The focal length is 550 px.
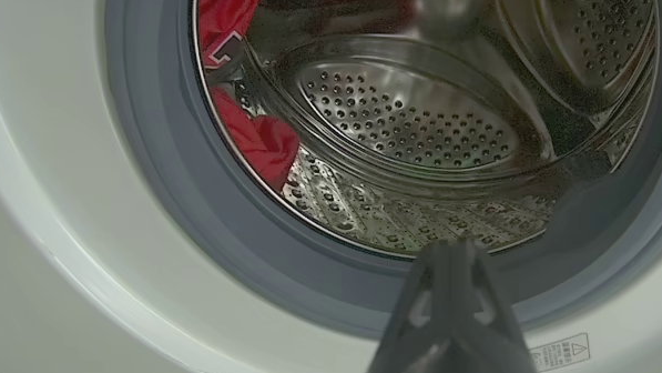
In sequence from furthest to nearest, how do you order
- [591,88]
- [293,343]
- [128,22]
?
1. [591,88]
2. [293,343]
3. [128,22]

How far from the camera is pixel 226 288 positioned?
406mm

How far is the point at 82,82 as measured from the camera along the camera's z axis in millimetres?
348

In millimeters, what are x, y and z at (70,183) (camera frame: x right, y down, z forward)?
(-160, 0, 387)

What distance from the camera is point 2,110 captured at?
365 mm

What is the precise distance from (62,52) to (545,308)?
32.4 cm

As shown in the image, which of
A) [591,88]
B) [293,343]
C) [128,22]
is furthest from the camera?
[591,88]

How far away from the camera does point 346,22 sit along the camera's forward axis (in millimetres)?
678

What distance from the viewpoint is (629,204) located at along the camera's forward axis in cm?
30.8

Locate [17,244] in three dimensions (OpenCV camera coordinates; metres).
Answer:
(-0.197, 0.039, 0.397)

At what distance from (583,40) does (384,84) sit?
9.87 inches

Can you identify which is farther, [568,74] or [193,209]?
[568,74]

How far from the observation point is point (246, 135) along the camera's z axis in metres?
0.486

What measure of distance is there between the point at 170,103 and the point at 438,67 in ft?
1.326

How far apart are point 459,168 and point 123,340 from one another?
1.521 ft

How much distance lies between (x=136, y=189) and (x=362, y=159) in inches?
15.77

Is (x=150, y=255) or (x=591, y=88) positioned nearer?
(x=150, y=255)

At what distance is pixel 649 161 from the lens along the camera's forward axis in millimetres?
298

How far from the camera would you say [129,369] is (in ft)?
1.438

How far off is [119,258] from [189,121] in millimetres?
108

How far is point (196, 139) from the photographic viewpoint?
391 millimetres

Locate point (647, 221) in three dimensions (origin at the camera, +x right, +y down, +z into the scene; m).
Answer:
(0.186, 0.020, 0.293)
